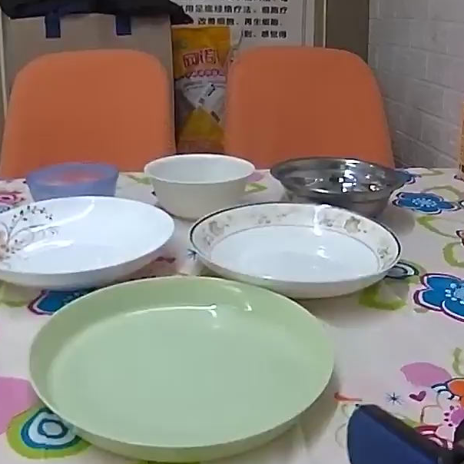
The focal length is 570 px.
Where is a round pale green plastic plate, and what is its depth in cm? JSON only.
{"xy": [164, 370], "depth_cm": 35.6}
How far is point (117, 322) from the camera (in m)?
0.41
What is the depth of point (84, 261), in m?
0.51
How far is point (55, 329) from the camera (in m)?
0.38
